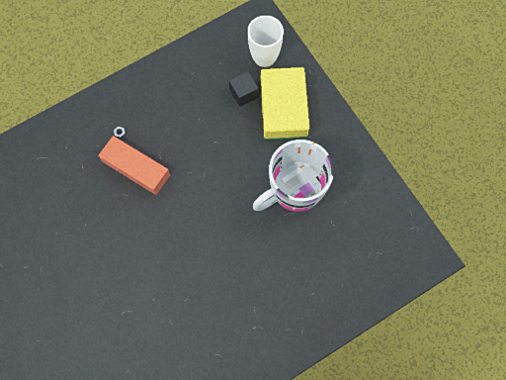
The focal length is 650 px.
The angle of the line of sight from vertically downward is 17°.
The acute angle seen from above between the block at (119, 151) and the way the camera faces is 57°.
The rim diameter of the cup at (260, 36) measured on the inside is 5.1cm.
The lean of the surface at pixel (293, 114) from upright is 90°.
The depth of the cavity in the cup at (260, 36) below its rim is 7.6cm.
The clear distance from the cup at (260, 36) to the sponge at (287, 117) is 1.6cm.
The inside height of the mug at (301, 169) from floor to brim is 7.8cm.
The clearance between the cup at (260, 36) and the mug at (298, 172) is 16.0cm.
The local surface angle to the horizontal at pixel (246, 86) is 1°.
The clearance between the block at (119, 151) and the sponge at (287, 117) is 16.0cm.
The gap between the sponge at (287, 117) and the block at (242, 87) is 0.5cm.
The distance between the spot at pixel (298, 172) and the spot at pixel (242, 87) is 16.2cm.
